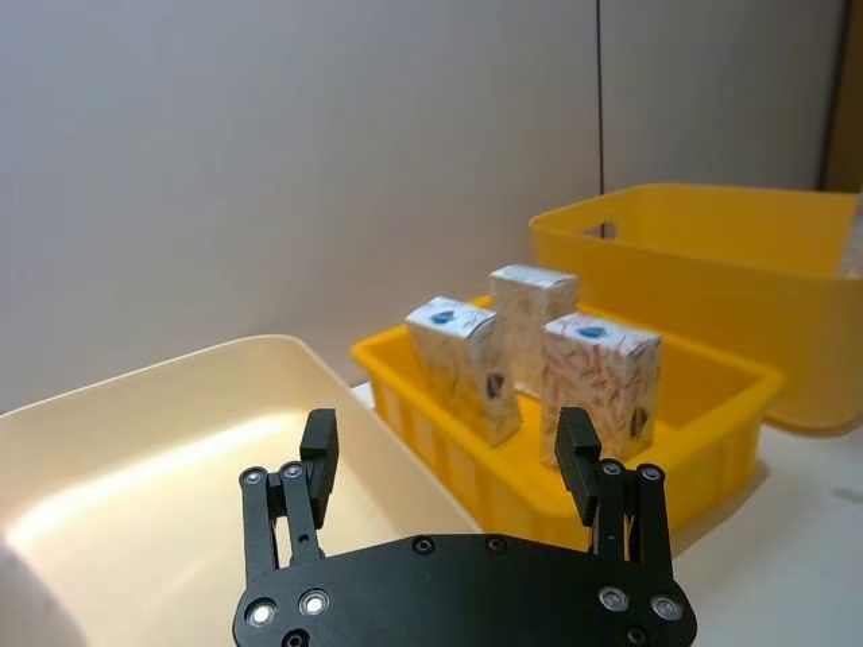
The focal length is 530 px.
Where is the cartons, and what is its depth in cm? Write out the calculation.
Position in the image: (461, 365)
Edge pixels: (442, 296), (497, 443)
Size in the image = √((497 - 442)² + (443 - 296)²) = 157 px
True size ≈ 11.2 cm
Distance = focal length · true size / size in the image = 530 · 11.2 / 157 = 37.8 cm
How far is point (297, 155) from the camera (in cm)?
42.6
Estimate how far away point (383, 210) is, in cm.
47.8
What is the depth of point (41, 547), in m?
0.36
